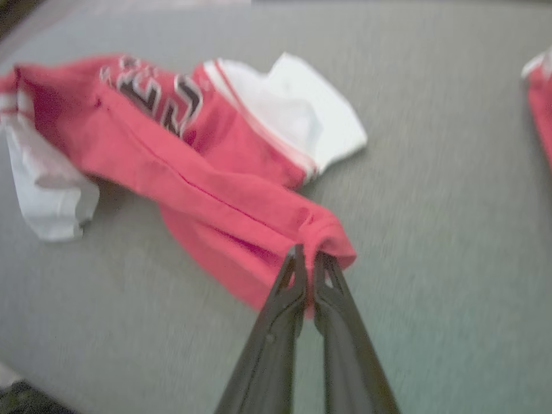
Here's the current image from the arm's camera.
(1) Pick the farther one: the surface at 173,101 or the surface at 17,185. Return JSON.
Solution: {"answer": "surface at 17,185"}
(2) What depth does the camera see the surface at 87,238 at in metres? Return JSON.
Solution: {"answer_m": 0.260}
(3) The surface at 508,42 and the surface at 33,167: distance in metres? Return JSON.
Solution: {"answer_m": 0.404}
(4) What's the depth of the surface at 515,158 in this frame in metres? Return JSON.
Solution: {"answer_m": 0.182}
(5) Give the depth of the surface at 33,167 relative to the camera. (in metres) Return JSON.
Solution: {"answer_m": 0.220}
(6) Need depth of the surface at 292,117 from the camera. (in metres) Return JSON.
Solution: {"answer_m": 0.229}
(7) What depth would a depth sensor at the camera report for the surface at 508,42 in metres? Return JSON.
Solution: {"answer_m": 0.241}
